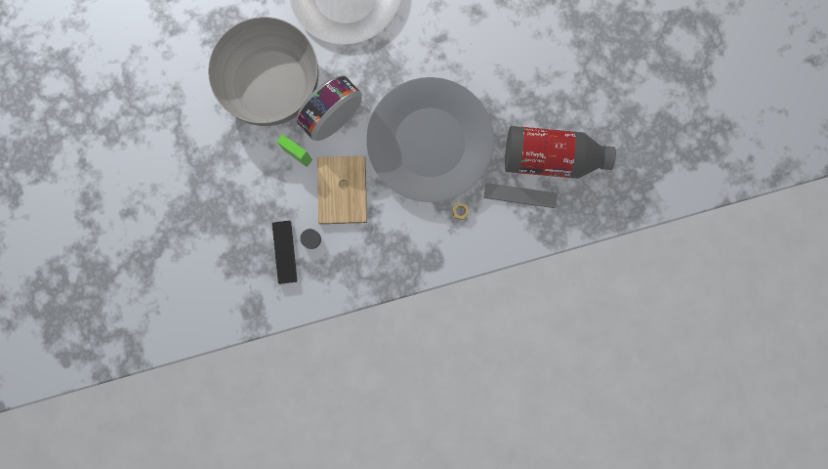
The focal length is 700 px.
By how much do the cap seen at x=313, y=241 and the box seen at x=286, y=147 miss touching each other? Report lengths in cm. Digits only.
8.2
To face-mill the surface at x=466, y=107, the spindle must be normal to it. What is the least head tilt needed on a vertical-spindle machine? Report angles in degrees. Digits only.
29
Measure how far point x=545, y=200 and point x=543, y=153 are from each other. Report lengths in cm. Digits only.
7.2
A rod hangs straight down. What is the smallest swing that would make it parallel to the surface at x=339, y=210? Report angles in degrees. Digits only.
90
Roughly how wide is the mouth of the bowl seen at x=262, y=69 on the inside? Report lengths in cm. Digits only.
13.3
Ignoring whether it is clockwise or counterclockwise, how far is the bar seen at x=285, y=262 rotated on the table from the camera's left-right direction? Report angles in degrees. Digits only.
83
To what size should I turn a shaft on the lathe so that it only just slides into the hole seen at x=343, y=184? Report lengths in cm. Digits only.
1.3
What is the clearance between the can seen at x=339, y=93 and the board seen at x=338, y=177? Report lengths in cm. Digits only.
2.3
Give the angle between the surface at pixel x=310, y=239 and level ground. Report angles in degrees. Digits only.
0
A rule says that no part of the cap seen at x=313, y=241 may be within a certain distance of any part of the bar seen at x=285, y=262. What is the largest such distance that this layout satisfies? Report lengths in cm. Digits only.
1.2
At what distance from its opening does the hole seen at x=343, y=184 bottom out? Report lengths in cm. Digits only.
0.6
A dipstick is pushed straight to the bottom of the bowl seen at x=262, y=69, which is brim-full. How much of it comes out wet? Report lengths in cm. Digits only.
5.4
